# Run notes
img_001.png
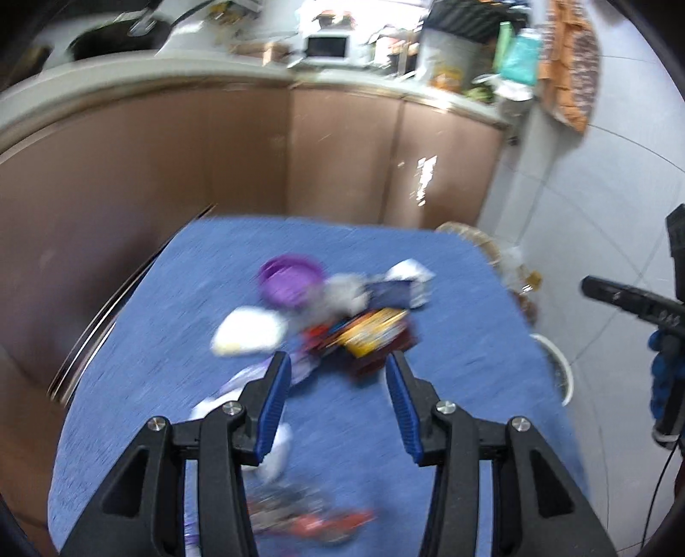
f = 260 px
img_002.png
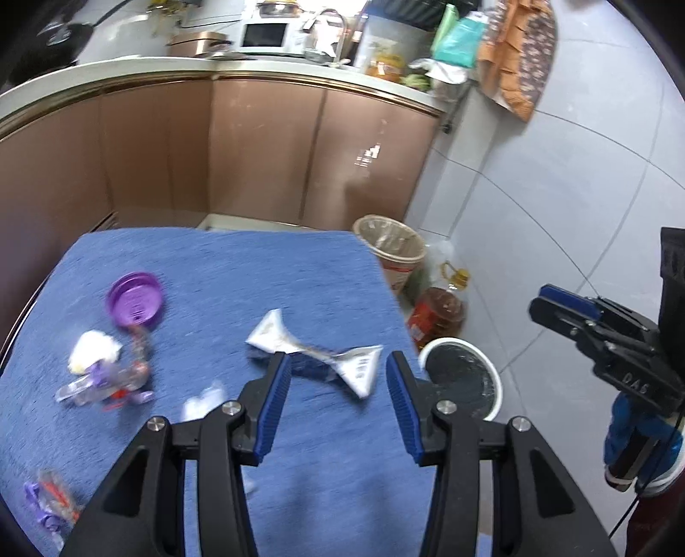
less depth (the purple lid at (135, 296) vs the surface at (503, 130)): The purple lid at (135, 296)
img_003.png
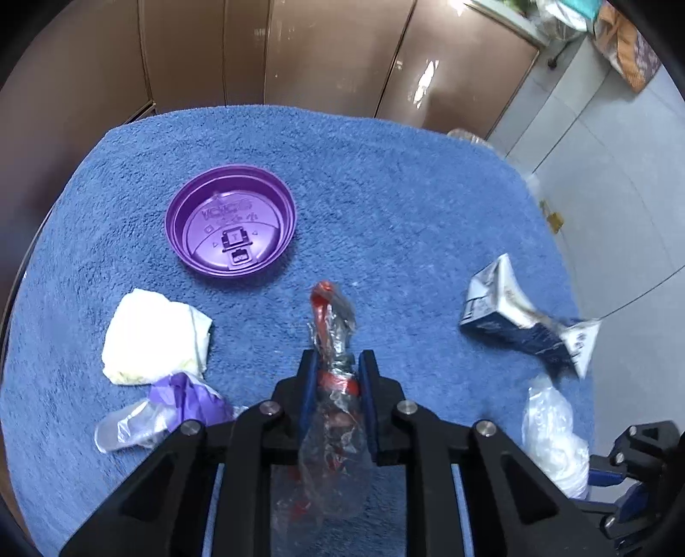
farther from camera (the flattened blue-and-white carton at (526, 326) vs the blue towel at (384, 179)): The blue towel
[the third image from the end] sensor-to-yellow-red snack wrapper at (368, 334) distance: 227 mm
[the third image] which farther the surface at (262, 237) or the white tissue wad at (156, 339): The surface at (262, 237)
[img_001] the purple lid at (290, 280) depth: 339 mm
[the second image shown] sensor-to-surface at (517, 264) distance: 585 mm
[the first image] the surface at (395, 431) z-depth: 212 mm
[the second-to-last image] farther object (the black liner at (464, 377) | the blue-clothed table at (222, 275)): The black liner
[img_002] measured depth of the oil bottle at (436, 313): 762 mm
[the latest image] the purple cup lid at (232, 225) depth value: 161 mm
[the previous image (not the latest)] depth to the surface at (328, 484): 185 mm
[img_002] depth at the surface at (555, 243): 456 mm
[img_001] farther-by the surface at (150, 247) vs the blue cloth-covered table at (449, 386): 155 mm
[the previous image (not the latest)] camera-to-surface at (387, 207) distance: 1113 mm
